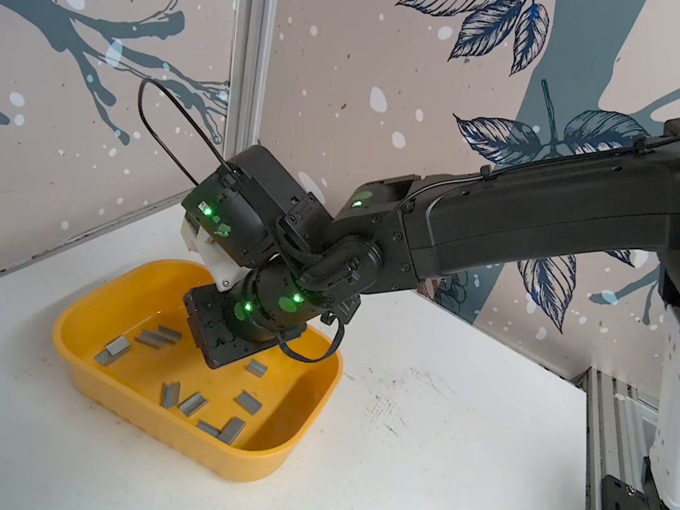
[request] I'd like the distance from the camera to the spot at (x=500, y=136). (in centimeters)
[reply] roughly 58.4 centimetres
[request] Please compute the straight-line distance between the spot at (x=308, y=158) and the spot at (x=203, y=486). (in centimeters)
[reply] roughly 51.7 centimetres
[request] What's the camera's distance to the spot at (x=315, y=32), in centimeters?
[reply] roughly 68.0 centimetres
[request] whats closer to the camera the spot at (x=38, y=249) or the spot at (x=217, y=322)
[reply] the spot at (x=217, y=322)
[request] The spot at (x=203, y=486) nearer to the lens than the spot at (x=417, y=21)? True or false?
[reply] true
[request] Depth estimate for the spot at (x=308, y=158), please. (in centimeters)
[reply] roughly 78.0 centimetres
